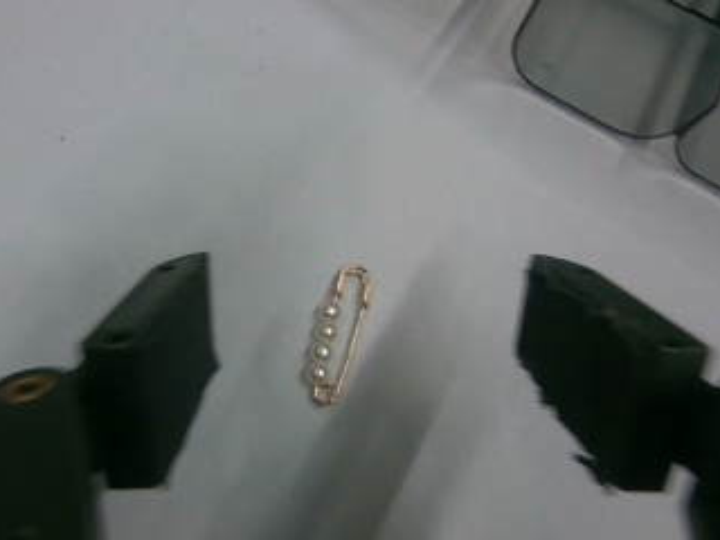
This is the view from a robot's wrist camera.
Does pixel (181, 502) appear deeper in the image than pixel (500, 244)? -> Nope.
how far pixel (250, 57) from pixel (329, 309) -> The distance is about 9.0 cm.
Please tell me the depth of pixel (84, 235) as seen from the camera. -> I'd estimate 12.9 cm.
Find the depth of pixel (352, 178). -> Close to 15.0 cm.
Order pixel (250, 57) and pixel (466, 358) by distance to the camera: which is closest? -> It looks like pixel (466, 358) is nearer.
What's the straight distance from pixel (466, 358) over to pixel (500, 244)? -> ~3.7 cm
please estimate depth for pixel (329, 309) -> 13.4 cm from the camera.
Distance between pixel (84, 235) and pixel (352, 178) please -> It comes to 7.9 cm.
